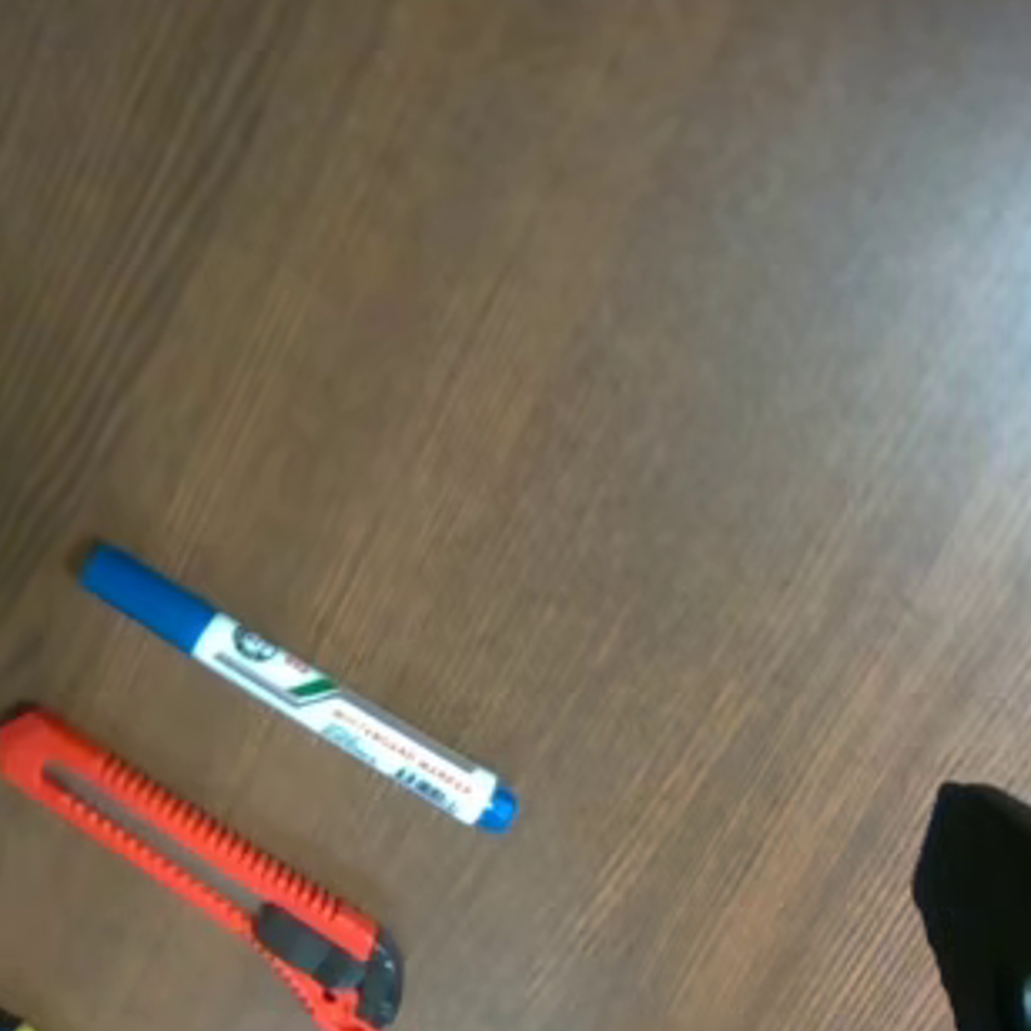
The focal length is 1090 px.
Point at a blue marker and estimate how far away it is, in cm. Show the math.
Pixel: (242, 657)
Edge pixels: (89, 564), (510, 818)
Size in pixels = √((510 - 89)² + (818 - 564)²) = 492 px
Actual size ≈ 13.9 cm
Distance = focal length · actual size / size in pixels = 1090 · 13.9 / 492 = 30.8 cm
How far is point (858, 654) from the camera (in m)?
0.297
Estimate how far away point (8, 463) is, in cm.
31.7
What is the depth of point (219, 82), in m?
0.290
